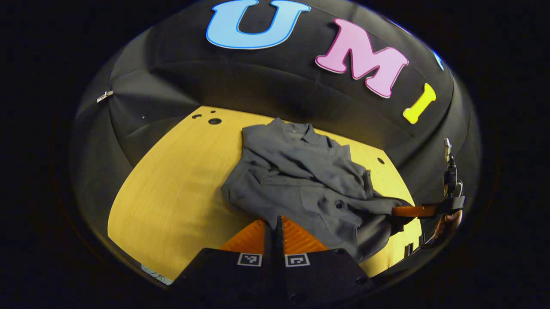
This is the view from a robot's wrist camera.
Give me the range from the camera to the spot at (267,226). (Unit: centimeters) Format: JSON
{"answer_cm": 11.7}
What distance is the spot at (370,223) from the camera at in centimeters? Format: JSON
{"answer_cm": 24.5}
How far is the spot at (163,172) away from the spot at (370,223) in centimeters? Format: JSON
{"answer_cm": 54.5}
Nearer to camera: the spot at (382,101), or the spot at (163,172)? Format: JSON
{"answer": "spot at (163,172)"}
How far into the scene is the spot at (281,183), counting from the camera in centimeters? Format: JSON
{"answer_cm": 32.6}
